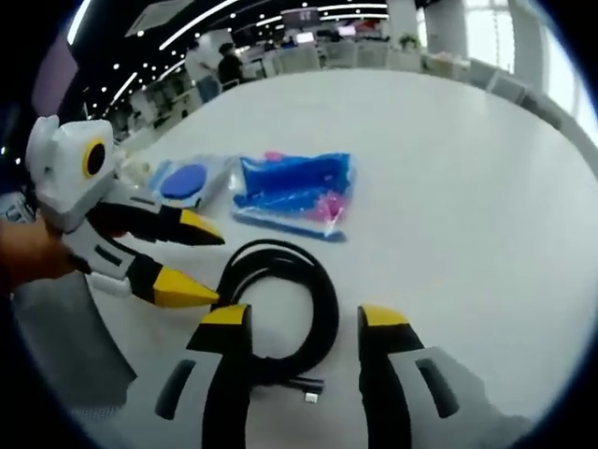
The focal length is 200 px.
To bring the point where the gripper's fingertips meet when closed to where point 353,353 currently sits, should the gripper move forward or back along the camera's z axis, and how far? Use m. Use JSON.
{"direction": "back", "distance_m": 0.019}

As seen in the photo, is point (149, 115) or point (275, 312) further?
point (149, 115)

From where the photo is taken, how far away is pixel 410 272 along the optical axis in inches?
5.32

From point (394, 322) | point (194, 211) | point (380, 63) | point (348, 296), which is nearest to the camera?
point (394, 322)

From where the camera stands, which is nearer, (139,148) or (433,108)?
(433,108)

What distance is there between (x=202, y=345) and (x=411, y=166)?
25.8cm

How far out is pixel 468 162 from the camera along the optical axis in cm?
19.8

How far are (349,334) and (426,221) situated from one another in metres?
0.122

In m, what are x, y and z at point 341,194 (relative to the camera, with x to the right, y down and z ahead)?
(0.036, -0.025, 0.182)

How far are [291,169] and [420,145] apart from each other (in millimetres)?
196

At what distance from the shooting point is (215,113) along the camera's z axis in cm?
59.0

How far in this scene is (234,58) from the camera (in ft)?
6.751

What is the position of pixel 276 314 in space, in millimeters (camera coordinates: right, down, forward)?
(-20, 71, 137)

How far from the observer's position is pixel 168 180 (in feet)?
0.975

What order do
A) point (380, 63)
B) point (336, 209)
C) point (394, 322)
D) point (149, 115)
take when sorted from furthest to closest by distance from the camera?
1. point (149, 115)
2. point (380, 63)
3. point (336, 209)
4. point (394, 322)

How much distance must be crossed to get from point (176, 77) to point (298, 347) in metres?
5.859

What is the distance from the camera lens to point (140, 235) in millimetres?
137

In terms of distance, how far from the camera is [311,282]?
0.143 metres

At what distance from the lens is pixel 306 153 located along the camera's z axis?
0.267 m

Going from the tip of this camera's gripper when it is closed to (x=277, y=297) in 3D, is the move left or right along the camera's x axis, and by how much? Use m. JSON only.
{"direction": "left", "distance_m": 0.031}

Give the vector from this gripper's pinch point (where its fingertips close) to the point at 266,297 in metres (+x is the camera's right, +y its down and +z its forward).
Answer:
(-0.040, 0.006, 0.020)

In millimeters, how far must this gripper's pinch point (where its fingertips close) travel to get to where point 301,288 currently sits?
24

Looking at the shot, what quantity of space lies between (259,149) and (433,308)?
315 mm

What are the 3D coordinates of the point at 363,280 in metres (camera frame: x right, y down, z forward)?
(0.047, 0.045, 0.141)

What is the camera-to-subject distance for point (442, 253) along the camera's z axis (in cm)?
13.6

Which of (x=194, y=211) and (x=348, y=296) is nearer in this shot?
(x=348, y=296)

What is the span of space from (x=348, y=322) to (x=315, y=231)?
83 mm
